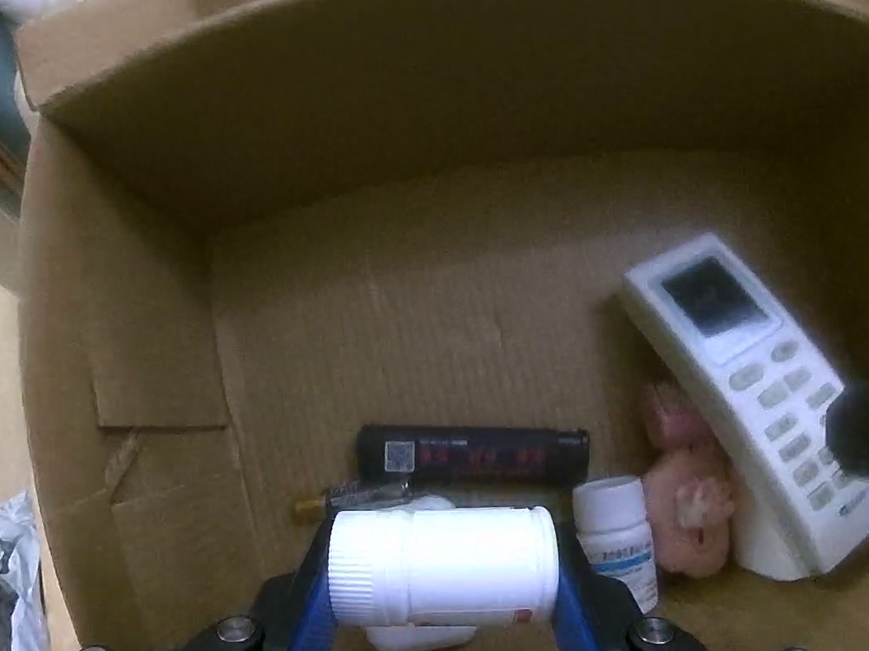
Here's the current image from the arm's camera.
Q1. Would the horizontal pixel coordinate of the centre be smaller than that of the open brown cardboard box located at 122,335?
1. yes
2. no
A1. 2

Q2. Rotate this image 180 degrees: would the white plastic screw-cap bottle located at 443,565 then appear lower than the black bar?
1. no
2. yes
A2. 1

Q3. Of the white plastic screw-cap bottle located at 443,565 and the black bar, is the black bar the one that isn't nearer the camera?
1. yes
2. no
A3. 1

